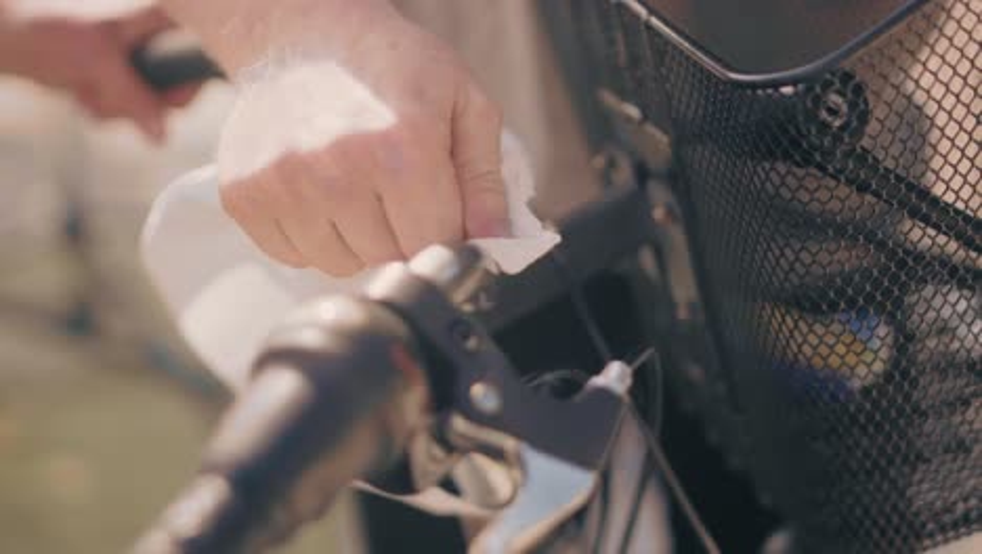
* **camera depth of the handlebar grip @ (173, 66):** 108 cm
